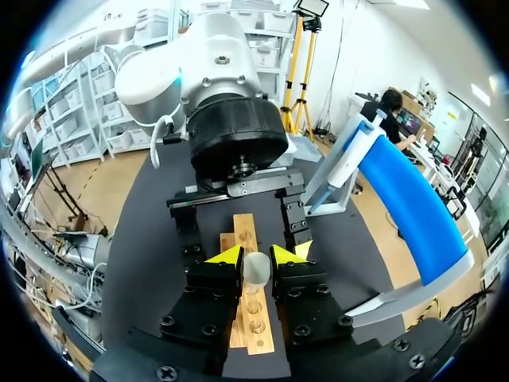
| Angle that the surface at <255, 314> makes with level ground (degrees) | 2 degrees |
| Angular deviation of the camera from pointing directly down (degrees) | 43 degrees |
